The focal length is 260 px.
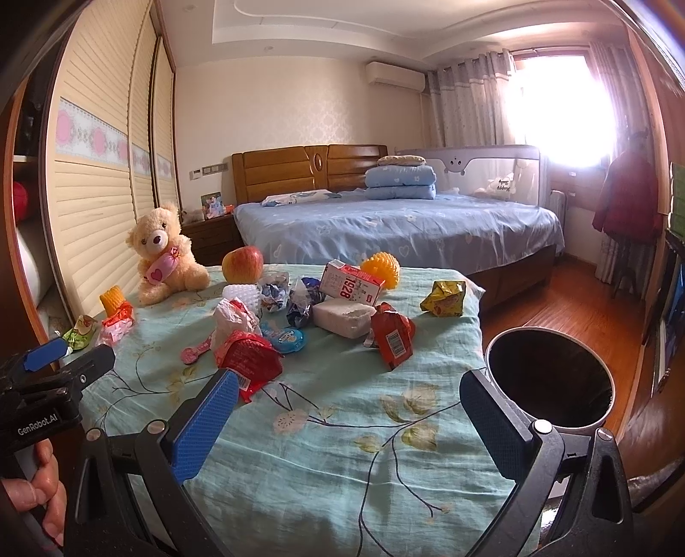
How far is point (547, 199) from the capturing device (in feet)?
4.56

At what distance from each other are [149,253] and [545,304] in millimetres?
1787

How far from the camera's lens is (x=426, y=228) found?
0.82 m

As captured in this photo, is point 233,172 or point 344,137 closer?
point 233,172

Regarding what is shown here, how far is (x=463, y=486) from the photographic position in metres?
0.13

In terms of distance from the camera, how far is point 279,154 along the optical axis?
2.31 metres

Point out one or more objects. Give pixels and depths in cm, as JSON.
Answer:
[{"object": "bench", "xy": [334, 433], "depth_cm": 19.8}]

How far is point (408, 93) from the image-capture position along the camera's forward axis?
8.717ft

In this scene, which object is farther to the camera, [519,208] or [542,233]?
[519,208]

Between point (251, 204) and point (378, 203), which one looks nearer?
point (378, 203)

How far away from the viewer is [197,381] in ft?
0.85

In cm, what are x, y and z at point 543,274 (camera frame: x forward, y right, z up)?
(137.0, 126.6, 12.7)

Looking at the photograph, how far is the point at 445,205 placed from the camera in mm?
1450

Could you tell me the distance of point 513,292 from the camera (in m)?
1.22

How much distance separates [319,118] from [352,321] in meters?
2.87

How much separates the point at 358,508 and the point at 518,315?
1.37 meters

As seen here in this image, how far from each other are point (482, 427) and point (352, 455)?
0.13m

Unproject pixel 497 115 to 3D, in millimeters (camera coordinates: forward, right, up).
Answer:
(1951, 1566, 1875)
